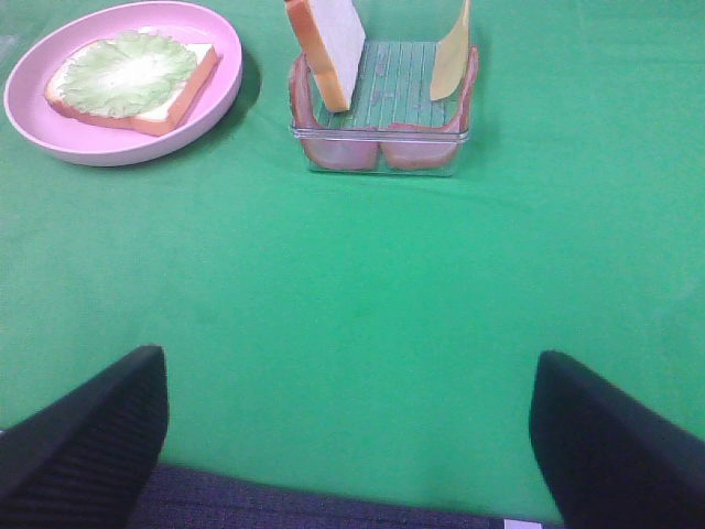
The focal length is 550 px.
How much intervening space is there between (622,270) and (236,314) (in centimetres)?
26.0

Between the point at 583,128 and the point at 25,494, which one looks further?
the point at 583,128

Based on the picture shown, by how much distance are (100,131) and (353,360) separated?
30.8cm

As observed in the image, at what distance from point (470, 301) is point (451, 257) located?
0.121 ft

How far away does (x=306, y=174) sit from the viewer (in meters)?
0.441

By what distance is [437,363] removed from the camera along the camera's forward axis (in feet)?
1.124

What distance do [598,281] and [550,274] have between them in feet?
0.099

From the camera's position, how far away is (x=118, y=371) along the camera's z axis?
100mm

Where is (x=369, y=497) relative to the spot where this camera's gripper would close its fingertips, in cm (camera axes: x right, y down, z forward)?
(0.9, 10.6, 18.2)

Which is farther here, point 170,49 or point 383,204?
point 170,49

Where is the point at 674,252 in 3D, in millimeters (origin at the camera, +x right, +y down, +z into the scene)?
(216, 5, 374)

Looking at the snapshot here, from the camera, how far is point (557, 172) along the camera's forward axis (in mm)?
423

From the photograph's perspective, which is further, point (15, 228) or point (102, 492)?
point (15, 228)

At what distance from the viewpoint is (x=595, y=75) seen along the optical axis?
1.580 ft

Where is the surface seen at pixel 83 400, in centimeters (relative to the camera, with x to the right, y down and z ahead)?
(-4.4, 2.5, 9.0)

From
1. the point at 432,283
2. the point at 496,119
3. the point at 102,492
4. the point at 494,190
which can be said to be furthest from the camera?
the point at 496,119

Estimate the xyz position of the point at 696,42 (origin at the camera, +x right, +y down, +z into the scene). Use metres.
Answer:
(0.307, -0.181, 0.496)

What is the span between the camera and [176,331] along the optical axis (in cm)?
37.0

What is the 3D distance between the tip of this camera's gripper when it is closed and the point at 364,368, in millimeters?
229

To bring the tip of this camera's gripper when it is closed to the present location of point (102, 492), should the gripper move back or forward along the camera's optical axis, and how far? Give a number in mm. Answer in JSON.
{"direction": "back", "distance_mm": 29}

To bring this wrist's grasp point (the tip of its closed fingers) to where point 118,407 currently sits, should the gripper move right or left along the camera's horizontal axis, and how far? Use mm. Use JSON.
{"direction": "left", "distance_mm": 40}

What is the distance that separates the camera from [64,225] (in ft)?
1.409

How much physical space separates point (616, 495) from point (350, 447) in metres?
0.245

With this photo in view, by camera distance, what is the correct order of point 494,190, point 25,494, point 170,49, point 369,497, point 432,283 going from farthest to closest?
1. point 170,49
2. point 494,190
3. point 432,283
4. point 369,497
5. point 25,494

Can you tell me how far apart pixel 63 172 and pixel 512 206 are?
0.364 meters

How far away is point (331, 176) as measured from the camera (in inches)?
17.21

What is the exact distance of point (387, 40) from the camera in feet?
1.746
